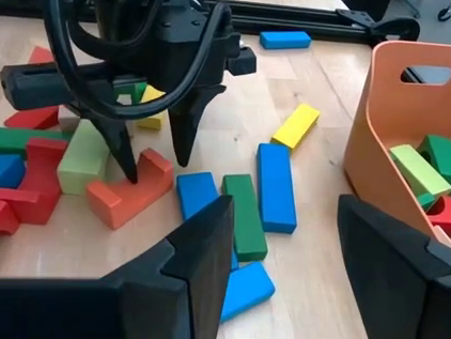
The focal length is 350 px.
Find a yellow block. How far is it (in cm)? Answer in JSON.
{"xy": [295, 124], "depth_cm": 36.1}
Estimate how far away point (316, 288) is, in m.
0.25
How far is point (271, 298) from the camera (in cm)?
24.0
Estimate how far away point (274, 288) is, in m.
0.23
